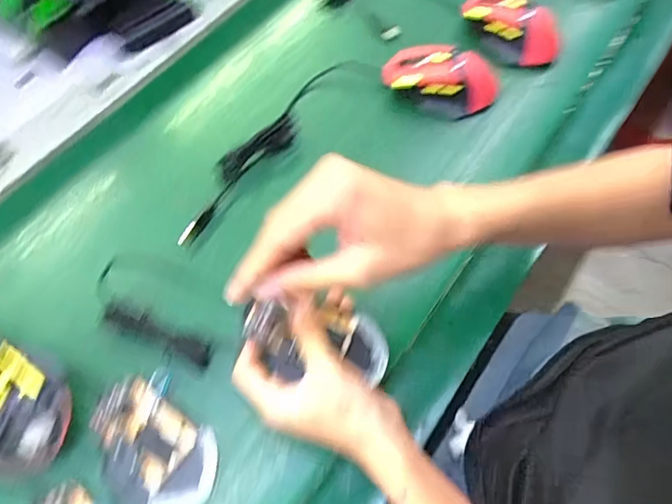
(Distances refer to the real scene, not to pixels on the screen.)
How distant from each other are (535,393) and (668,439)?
135 millimetres

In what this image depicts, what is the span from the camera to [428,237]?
291 millimetres

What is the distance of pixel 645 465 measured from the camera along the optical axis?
1.018ft

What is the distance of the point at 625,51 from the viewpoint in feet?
1.90

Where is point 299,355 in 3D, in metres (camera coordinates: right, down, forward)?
(-0.026, 0.074, 0.355)

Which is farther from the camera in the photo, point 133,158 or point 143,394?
point 133,158

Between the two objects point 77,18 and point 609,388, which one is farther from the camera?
point 77,18

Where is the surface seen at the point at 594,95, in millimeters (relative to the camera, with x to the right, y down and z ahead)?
(296, -179, 569)

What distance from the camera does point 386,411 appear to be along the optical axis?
0.35 m

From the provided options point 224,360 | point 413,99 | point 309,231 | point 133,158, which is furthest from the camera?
point 133,158

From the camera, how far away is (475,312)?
43.7 centimetres

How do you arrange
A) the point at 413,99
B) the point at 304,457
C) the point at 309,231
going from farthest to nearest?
the point at 413,99 → the point at 304,457 → the point at 309,231

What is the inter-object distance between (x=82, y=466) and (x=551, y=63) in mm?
615

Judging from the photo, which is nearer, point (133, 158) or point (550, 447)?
point (550, 447)

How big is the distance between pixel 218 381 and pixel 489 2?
50.0 cm

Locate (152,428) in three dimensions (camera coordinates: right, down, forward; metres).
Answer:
(-0.143, 0.137, 0.387)

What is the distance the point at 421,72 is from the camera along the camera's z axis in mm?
516

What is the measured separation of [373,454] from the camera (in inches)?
13.17

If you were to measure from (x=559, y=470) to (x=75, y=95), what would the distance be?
58.5cm

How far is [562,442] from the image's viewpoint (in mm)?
371

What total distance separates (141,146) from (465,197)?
0.92m

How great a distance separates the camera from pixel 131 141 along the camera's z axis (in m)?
1.05

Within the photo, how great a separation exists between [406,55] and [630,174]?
26.4 cm
